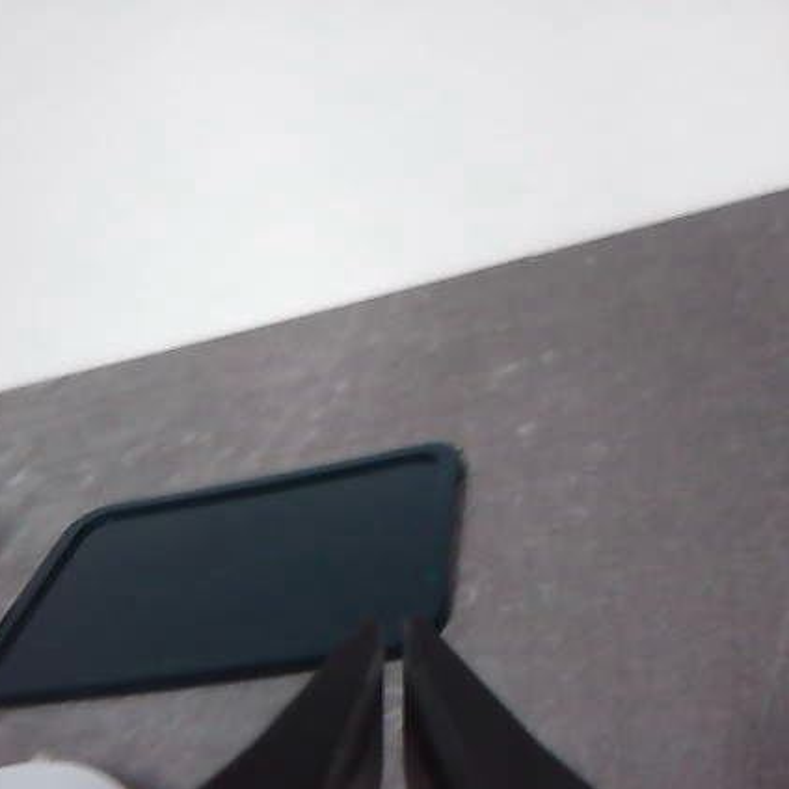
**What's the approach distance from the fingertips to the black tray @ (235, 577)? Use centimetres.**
29.4 cm or so.

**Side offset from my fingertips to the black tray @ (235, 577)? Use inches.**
3.3 in left or so.

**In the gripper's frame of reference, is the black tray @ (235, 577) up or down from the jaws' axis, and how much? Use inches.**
The gripper should go 6.3 in down.

